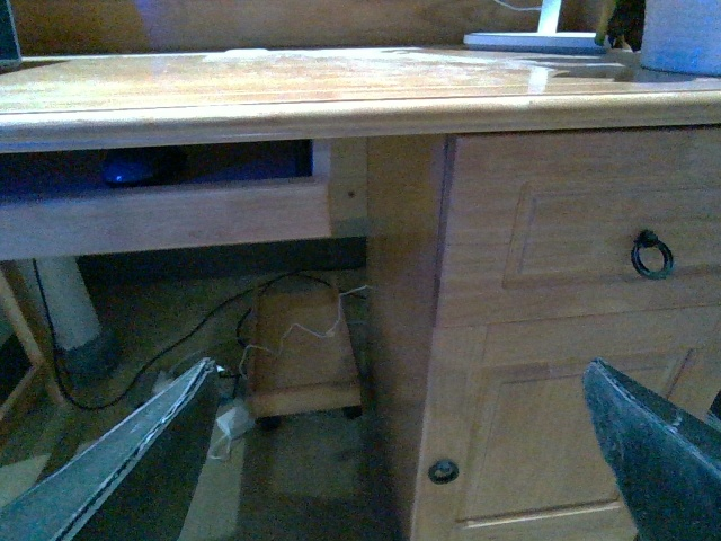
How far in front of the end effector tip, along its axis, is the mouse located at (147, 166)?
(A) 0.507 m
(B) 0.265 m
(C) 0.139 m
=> B
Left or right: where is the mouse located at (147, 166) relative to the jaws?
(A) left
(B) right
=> A
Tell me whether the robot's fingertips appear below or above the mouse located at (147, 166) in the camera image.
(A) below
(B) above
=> A
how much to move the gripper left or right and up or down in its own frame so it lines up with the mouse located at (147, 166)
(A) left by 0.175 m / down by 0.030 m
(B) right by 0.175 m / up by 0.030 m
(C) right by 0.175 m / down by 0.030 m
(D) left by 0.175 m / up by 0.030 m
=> A
